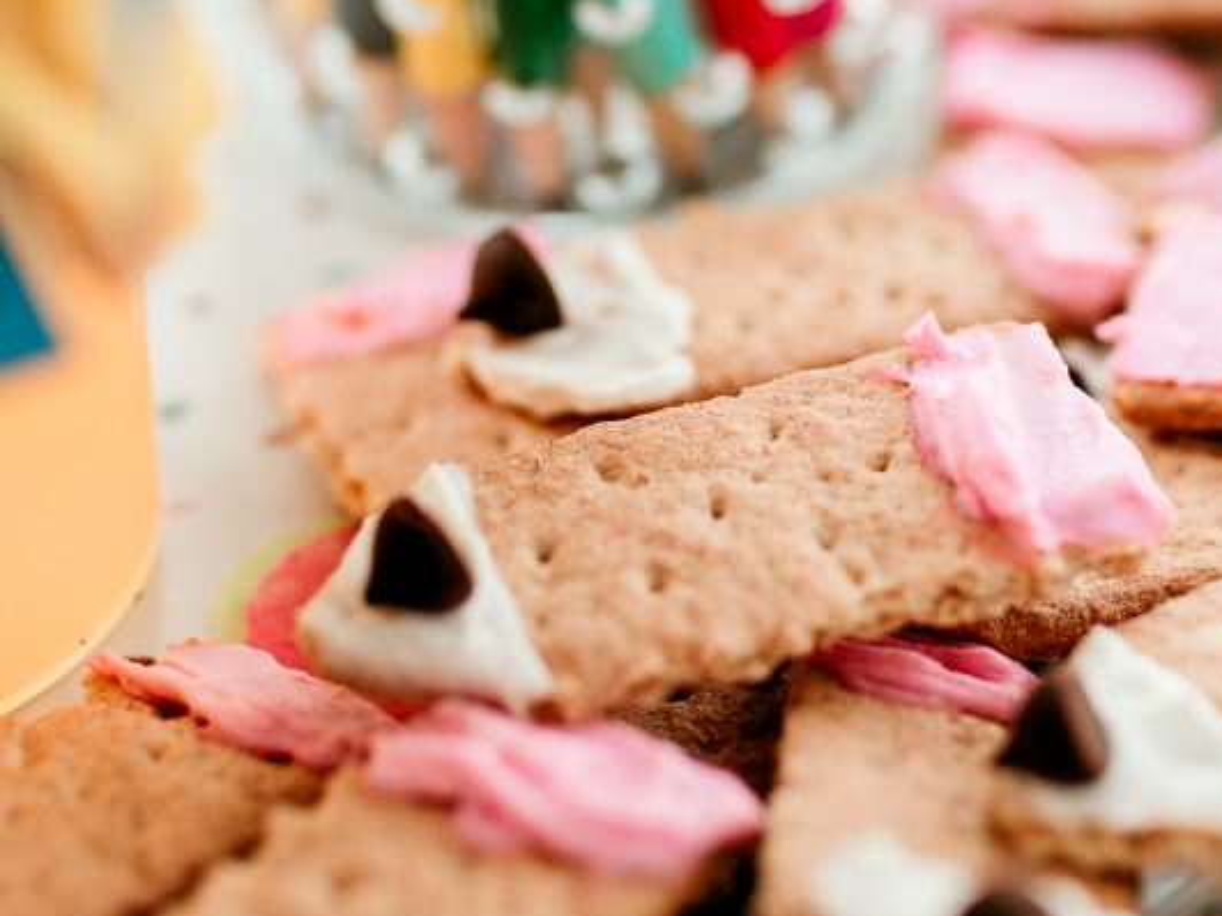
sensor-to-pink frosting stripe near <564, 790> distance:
48.5 centimetres
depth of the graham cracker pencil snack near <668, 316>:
57.1 centimetres
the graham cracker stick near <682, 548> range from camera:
51.2 centimetres
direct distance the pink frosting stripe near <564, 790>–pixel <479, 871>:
1.4 centimetres
